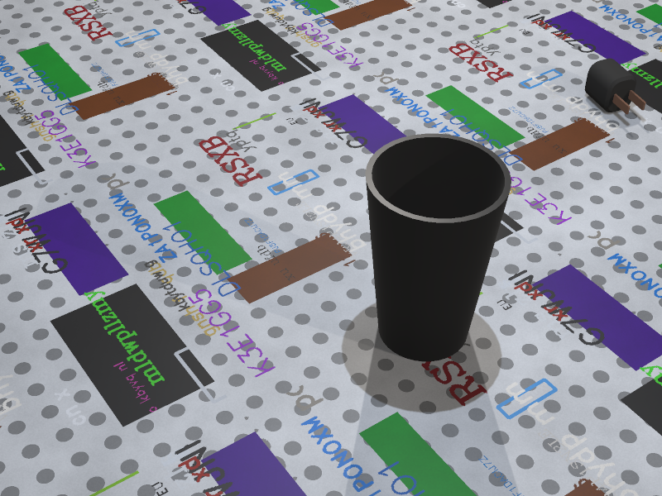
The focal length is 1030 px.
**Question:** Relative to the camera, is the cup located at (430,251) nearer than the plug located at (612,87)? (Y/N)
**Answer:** Y

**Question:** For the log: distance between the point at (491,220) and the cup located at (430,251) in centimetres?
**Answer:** 3.1

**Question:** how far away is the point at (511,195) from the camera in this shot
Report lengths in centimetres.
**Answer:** 64.4

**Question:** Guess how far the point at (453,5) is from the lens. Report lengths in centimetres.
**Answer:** 82.5

